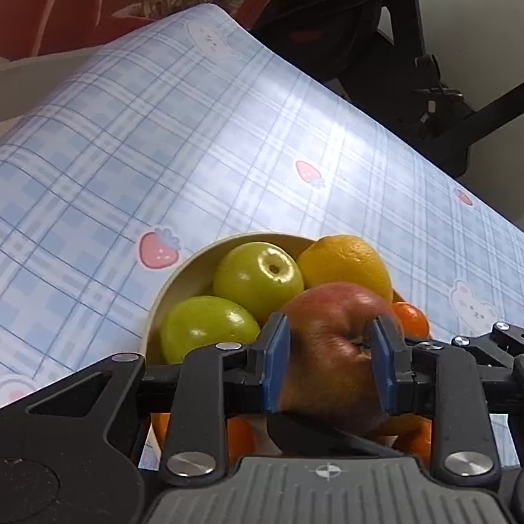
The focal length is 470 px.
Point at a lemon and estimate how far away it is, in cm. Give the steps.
Position in the image: (344, 257)
Edges: (299, 256), (387, 270)
Span in the image = sqrt((387 - 299)^2 + (270 - 256)^2) = 89 px
Actual span ≈ 5.0 cm
Distance from the camera = focal length * actual span / span in the image = 470 * 5.0 / 89 = 26.4 cm
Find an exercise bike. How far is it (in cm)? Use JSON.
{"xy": [323, 21], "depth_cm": 113.5}
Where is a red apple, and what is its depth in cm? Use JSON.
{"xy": [330, 380], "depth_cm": 14.9}
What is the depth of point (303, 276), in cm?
25.2
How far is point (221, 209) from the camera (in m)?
0.300
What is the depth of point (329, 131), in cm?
44.0
